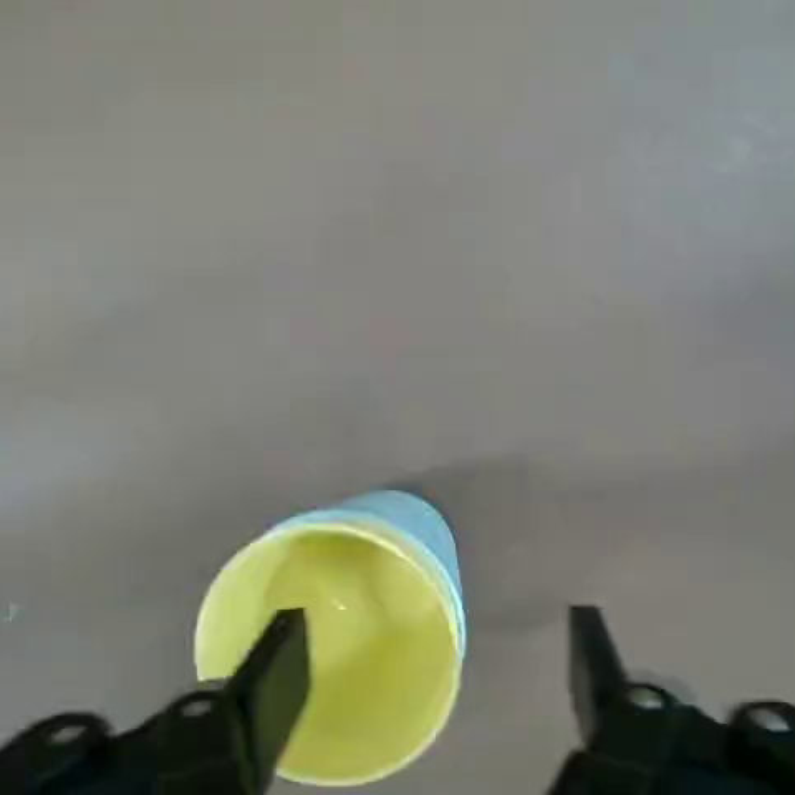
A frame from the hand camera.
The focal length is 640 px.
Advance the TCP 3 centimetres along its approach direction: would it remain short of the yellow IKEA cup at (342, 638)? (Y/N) Y
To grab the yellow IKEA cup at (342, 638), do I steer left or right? Left
